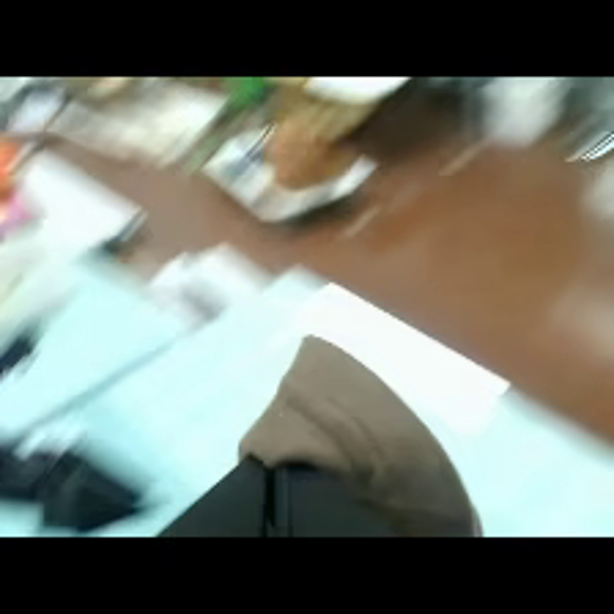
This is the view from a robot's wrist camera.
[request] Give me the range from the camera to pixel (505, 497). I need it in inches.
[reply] I'd say 27.6 inches.
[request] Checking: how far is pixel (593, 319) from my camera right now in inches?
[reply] 34.4 inches from the camera.
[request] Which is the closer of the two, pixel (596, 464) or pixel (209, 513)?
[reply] It looks like pixel (209, 513) is nearer.
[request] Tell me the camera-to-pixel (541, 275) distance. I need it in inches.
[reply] I'd estimate 37.4 inches.
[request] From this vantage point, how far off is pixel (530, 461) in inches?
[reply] It's roughly 28.7 inches from the lens.
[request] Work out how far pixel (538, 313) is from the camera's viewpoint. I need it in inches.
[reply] Somewhere near 35.4 inches.
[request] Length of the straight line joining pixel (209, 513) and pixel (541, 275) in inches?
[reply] 36.4 inches
